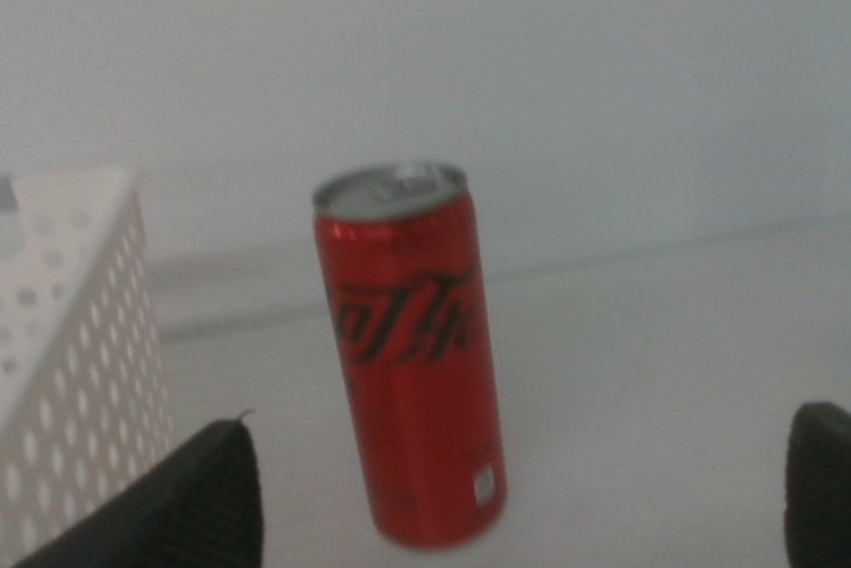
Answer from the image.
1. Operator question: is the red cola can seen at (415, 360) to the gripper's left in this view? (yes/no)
yes
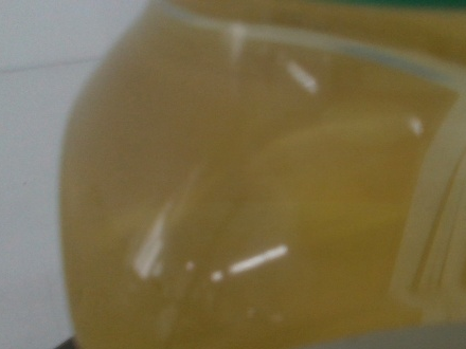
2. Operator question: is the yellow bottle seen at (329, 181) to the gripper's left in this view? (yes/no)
no
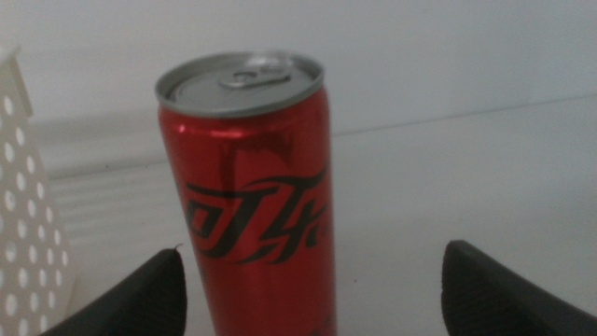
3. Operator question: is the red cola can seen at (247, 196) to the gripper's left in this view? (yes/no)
yes
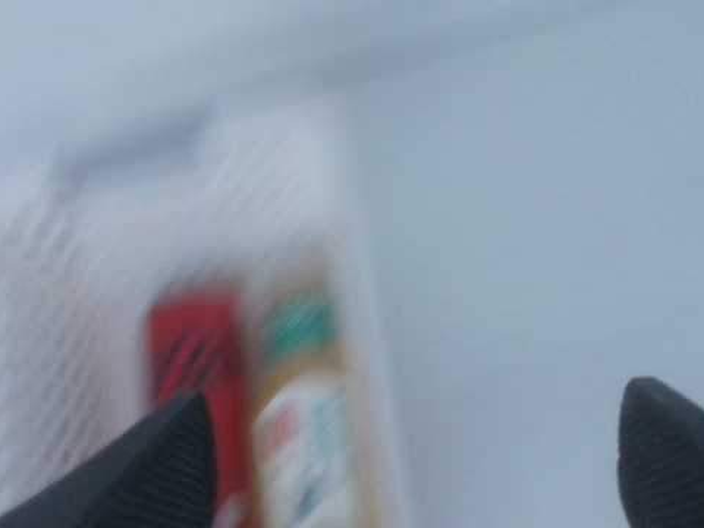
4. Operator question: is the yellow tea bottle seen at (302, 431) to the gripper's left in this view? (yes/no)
yes
